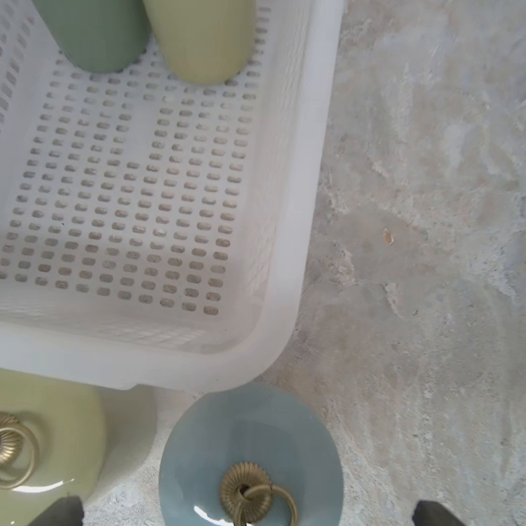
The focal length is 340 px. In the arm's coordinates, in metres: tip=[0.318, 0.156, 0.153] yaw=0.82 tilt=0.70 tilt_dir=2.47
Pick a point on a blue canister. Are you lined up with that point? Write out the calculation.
Blue canister: at (251, 488)
Going straight down, the gripper lands at: (255, 478)
Error right in the picture ~ -0.002 m
Error up in the picture ~ -0.003 m
Picture right, in the arm's axes = (cos(yaw), sin(yaw)) = (cos(0.82), sin(0.82)) = (0.682, 0.731)
Picture up, in the arm's axes = (-sin(yaw), cos(yaw)) = (-0.731, 0.682)
Move = error right * picture right + error up * picture up = -0.002 * (0.682, 0.731) + (-0.003) * (-0.731, 0.682) = (0.001, -0.004) m
New position = tip + move = (0.318, 0.156) + (0.001, -0.004) = (0.319, 0.152) m
Distance to move = sqrt(0.001**2 + (-0.004)**2) = 0.004 m
Lined up (within 0.02 m)? 0.004 < 0.02, so yes
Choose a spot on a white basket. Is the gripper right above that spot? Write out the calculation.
White basket: at (66, 359)
Going straight down, the gripper lands at: (255, 478)
Error right in the picture ~ -0.078 m
Error up in the picture ~ 0.043 m
Picture right, in the arm's axes = (cos(yaw), sin(yaw)) = (cos(0.82), sin(0.82)) = (0.682, 0.731)
Picture up, in the arm's axes = (-sin(yaw), cos(yaw)) = (-0.731, 0.682)
Move = error right * picture right + error up * picture up = -0.078 * (0.682, 0.731) + 0.043 * (-0.731, 0.682) = (-0.085, -0.028) m
New position = tip + move = (0.318, 0.156) + (-0.085, -0.028) = (0.233, 0.128) m
Distance to move = sqrt((-0.085)**2 + (-0.028)**2) = 0.089 m
Lined up (within 0.02 m)? 0.089 >= 0.02, so no
